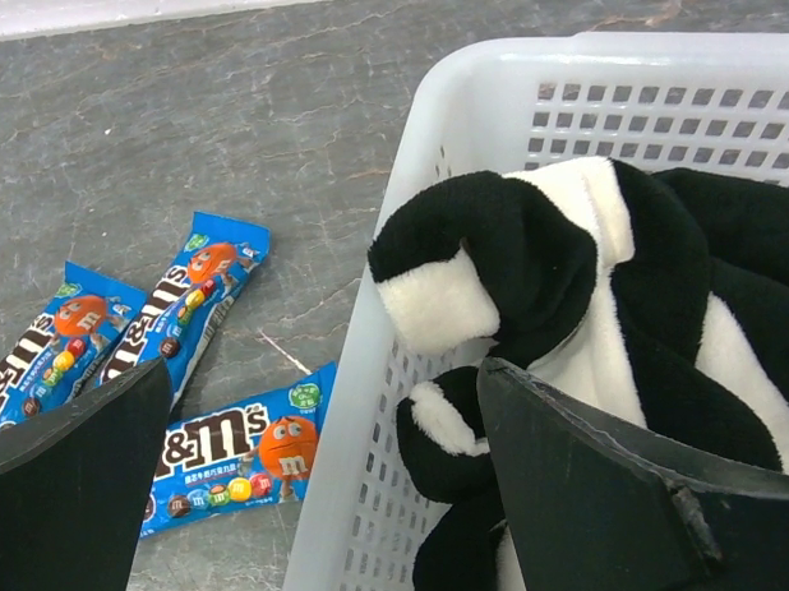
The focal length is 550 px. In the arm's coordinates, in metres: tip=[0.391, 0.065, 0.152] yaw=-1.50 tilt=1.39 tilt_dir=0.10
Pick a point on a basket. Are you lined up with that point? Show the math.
Basket: at (746, 105)
Spot straight below the gripper: (341, 411)
Offset right in the picture ≈ 0.168 m
Offset up in the picture ≈ 0.124 m
Picture right, in the arm's axes = (cos(yaw), sin(yaw)) = (cos(-1.50), sin(-1.50)) = (0.071, -0.997)
Picture up, in the arm's axes = (-sin(yaw), cos(yaw)) = (0.997, 0.071)
Move = offset right × picture right + offset up × picture up = 0.168 × (0.071, -0.997) + 0.124 × (0.997, 0.071) = (0.136, -0.159) m
Goal = tip + move = (0.391, 0.065) + (0.136, -0.159) = (0.527, -0.094) m
Distance to move = √(0.136² + (-0.159)²) = 0.209 m
Lined up (within 0.02 m)? 0.209 ≥ 0.02, so no
